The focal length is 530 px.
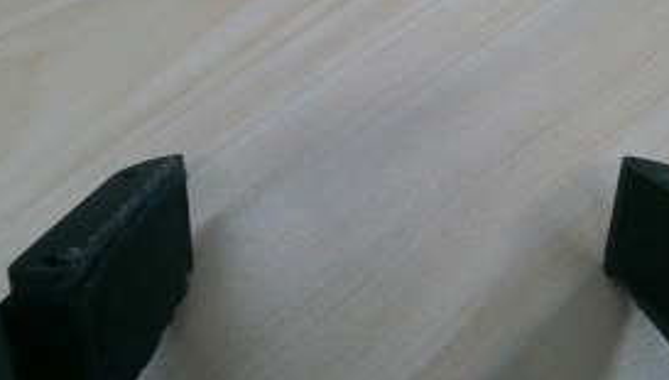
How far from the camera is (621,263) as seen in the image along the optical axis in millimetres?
99

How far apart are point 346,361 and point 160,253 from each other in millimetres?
43

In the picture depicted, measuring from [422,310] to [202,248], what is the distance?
0.046 meters

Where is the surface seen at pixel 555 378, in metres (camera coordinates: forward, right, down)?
(0.100, 0.041, 0.035)

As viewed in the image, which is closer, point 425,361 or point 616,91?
point 425,361

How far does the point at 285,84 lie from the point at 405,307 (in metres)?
0.058

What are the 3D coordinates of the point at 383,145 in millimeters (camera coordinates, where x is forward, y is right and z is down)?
(120, 11, -10)

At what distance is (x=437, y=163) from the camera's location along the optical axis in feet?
0.386

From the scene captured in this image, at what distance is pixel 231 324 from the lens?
0.106 metres

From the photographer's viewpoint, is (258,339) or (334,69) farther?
(334,69)

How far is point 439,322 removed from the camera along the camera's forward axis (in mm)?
105

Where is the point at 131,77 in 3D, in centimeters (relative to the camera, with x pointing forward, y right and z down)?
(12.9, -4.9, -2.7)

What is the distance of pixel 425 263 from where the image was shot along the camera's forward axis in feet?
0.359

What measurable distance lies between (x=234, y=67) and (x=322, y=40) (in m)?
0.023

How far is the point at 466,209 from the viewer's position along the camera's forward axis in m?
0.113

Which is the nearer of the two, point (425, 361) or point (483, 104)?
point (425, 361)

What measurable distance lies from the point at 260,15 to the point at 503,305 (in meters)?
0.090

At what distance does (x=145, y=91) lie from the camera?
0.417ft

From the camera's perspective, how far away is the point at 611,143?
118 millimetres

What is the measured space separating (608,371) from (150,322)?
0.082 meters

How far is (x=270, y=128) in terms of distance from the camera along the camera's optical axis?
0.401ft
